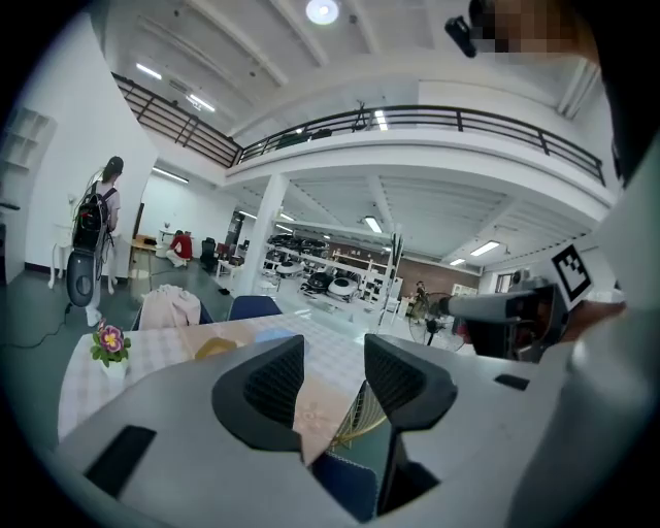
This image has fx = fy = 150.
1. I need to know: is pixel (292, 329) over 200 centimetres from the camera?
no
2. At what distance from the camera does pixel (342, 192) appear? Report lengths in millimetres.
3109 millimetres from the camera.
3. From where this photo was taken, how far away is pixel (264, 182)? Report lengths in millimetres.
The depth is 2838 millimetres.
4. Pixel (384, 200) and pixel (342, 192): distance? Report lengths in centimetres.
approx 89.7 centimetres
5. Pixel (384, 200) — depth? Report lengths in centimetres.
Around 273.4 centimetres.
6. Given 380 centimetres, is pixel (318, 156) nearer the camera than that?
yes
